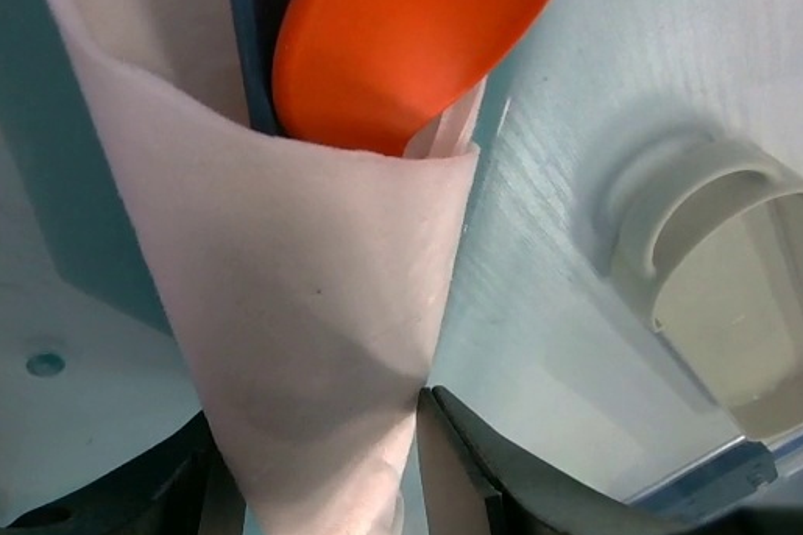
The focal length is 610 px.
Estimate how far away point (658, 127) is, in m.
0.143
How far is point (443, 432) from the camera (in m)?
0.113
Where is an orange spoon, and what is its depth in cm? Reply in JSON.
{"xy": [395, 28], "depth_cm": 7.5}
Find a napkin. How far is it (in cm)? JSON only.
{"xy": [301, 259], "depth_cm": 8.9}
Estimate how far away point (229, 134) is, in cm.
7.4
